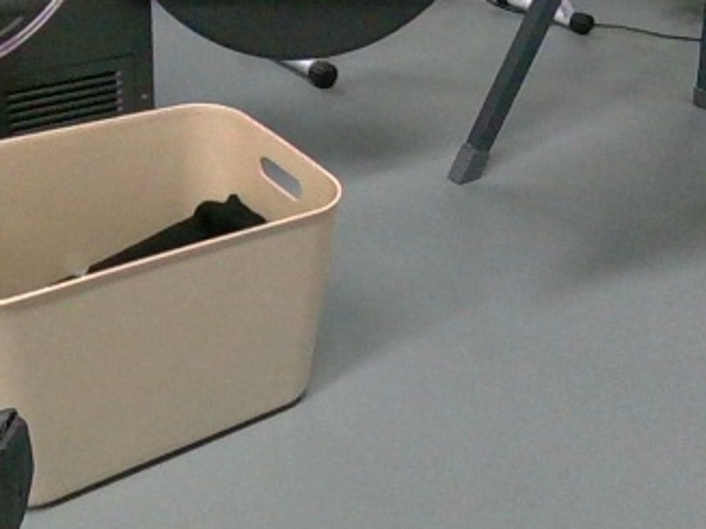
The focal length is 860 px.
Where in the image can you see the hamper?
[126, 318]

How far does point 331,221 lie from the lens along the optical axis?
0.783 meters

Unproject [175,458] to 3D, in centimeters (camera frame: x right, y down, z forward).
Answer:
(-16.7, 18.4, 80.1)

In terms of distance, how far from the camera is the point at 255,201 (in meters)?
0.954

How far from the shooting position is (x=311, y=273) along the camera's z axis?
804 mm

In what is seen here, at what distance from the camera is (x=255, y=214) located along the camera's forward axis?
96.4 centimetres

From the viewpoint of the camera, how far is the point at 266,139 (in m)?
0.922

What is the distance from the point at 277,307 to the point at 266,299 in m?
0.020

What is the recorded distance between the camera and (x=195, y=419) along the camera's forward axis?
0.814m

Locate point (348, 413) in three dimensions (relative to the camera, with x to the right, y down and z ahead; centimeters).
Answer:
(-0.5, 15.4, 89.0)

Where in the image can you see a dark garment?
[178,234]

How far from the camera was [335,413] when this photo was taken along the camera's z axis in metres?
0.887

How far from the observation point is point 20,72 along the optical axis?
1.038 m
